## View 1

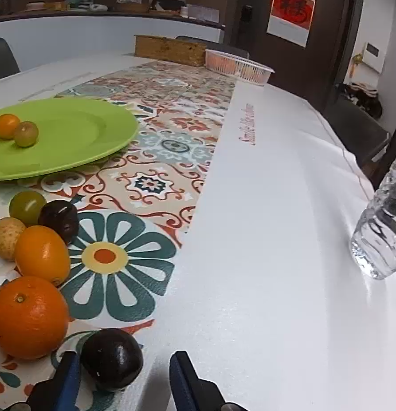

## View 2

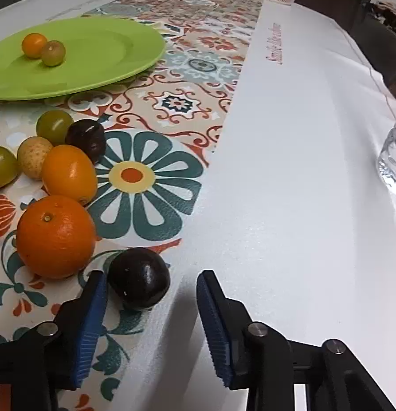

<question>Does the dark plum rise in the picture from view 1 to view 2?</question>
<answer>Yes</answer>
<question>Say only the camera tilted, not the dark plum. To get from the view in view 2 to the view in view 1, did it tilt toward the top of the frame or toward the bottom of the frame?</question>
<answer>Toward the top of the frame</answer>
